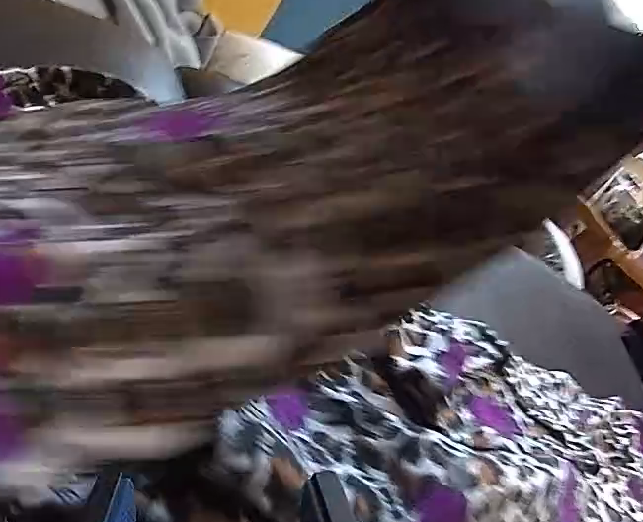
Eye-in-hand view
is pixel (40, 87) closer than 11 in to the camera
Yes.

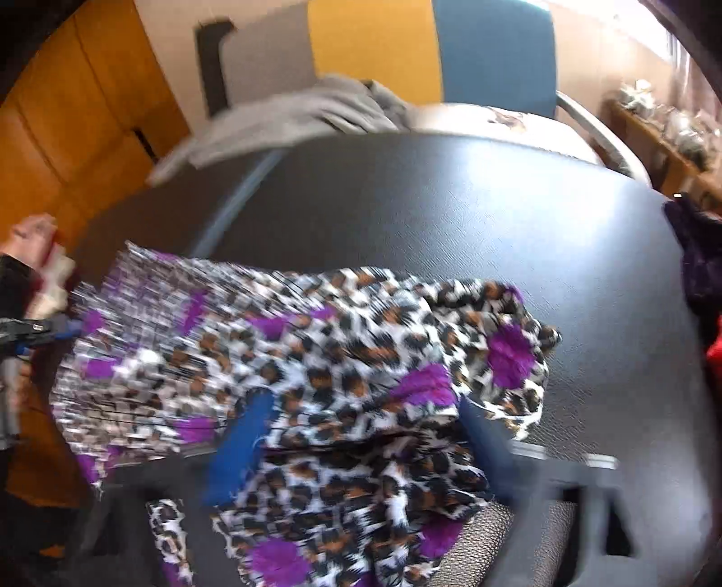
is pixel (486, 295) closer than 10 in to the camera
Yes.

